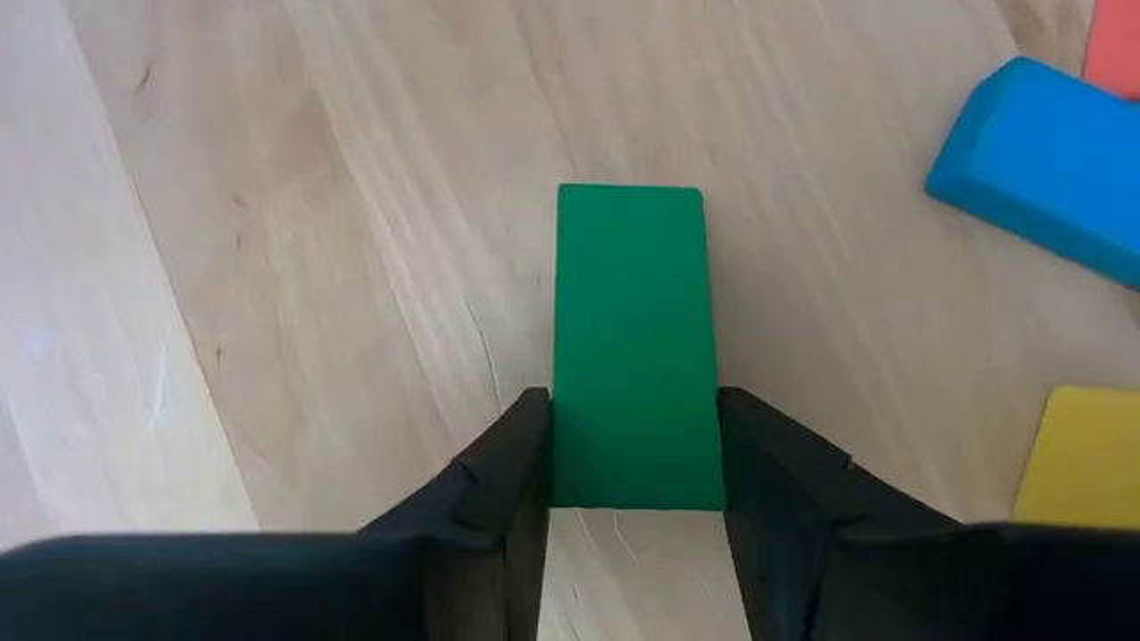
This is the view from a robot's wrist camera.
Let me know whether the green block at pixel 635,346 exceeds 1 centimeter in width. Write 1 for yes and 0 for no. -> 1
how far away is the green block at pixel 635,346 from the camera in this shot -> 10.1 centimeters
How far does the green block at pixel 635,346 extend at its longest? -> 5.9 centimeters
